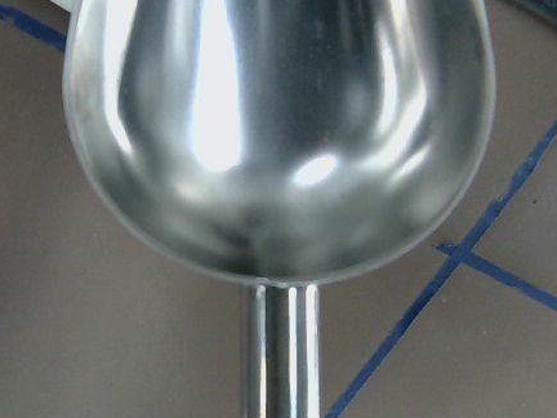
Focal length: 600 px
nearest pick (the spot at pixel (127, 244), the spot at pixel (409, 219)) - The spot at pixel (409, 219)
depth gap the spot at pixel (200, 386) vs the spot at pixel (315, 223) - 32.7 cm
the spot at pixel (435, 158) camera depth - 13.8 cm
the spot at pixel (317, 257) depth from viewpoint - 13.0 cm
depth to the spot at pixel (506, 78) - 38.9 cm
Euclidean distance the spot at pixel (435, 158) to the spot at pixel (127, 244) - 29.9 cm
